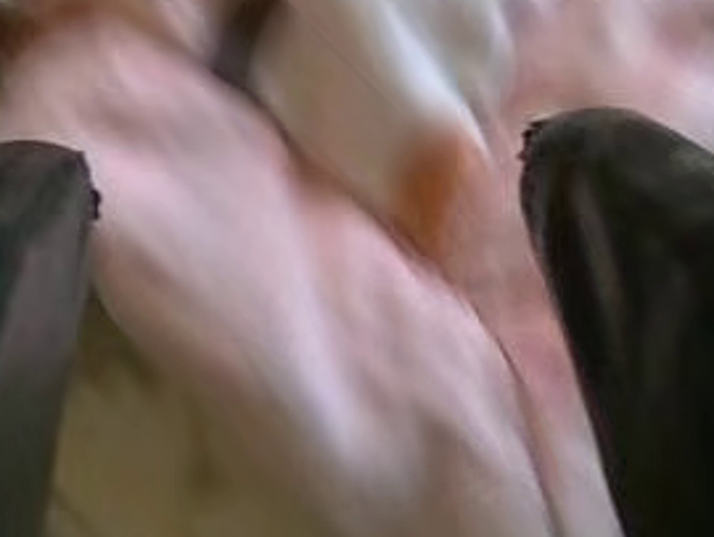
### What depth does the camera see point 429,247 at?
17.1 cm.

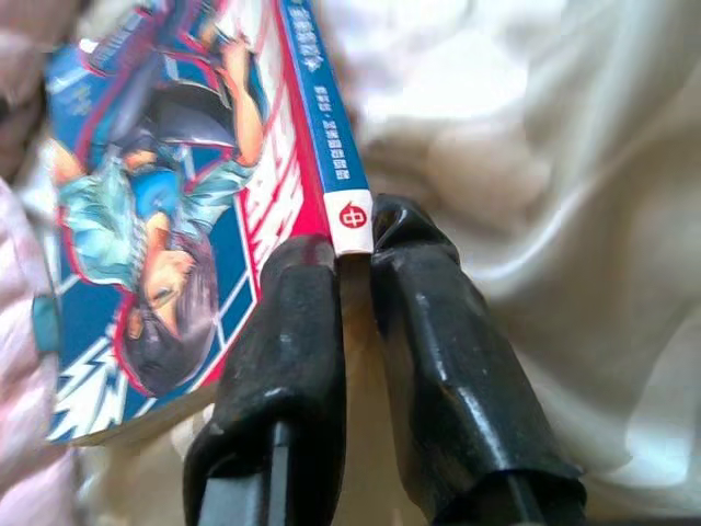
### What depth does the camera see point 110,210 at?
19.5 cm.

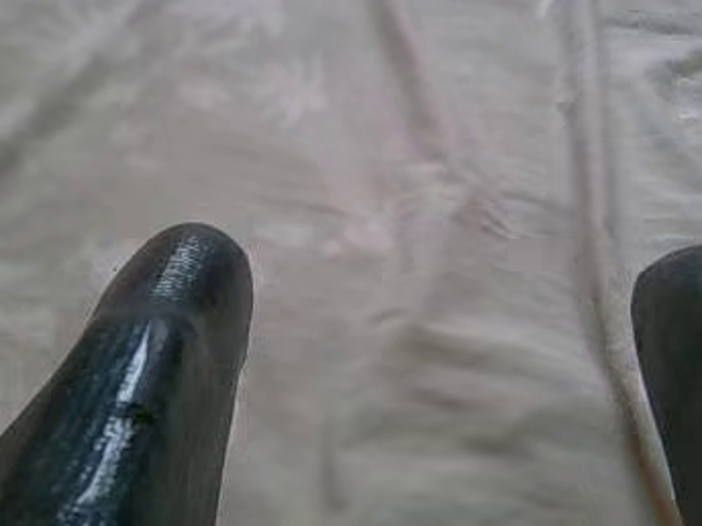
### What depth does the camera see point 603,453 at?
34.2 cm.

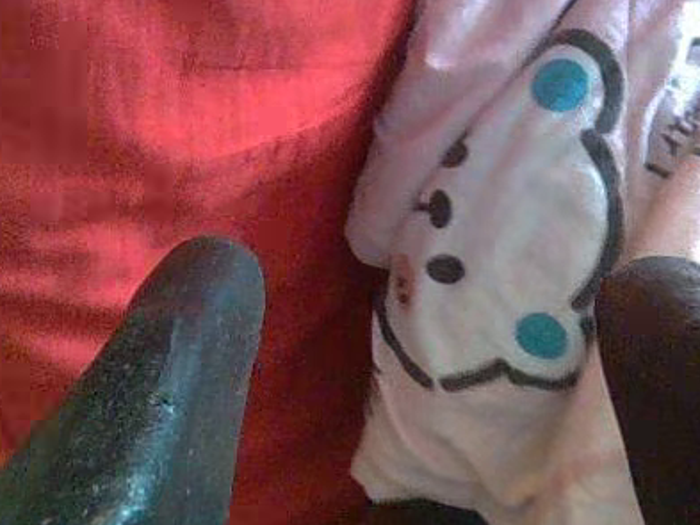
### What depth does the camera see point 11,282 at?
28.9 cm.

